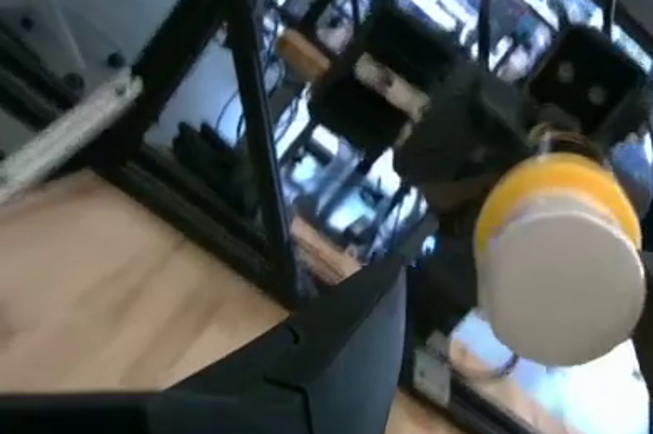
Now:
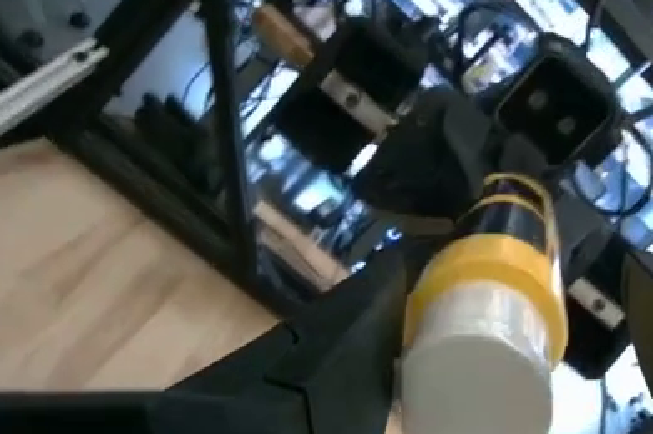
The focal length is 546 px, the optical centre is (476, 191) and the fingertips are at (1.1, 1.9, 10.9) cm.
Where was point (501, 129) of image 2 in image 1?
[533, 103]
